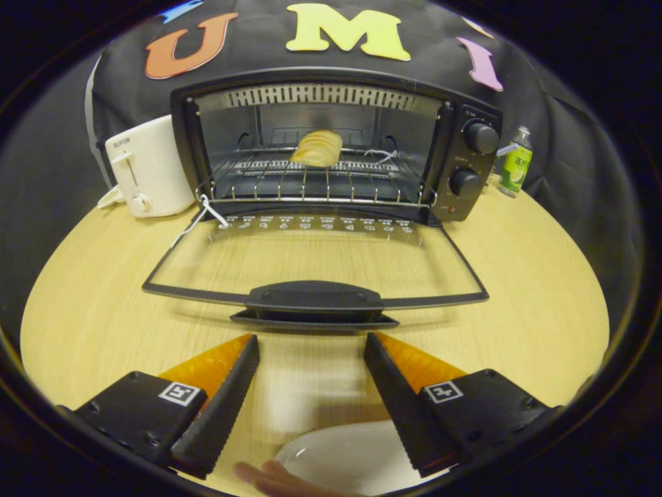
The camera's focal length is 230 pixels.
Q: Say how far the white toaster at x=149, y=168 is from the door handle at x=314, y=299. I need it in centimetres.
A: 26.0 cm
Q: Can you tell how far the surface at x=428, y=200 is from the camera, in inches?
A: 9.1 in
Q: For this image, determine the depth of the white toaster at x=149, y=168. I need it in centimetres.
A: 18.9 cm
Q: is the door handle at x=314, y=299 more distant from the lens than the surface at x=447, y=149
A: no
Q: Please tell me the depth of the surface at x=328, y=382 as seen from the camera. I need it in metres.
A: 0.125 m
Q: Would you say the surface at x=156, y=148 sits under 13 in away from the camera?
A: yes
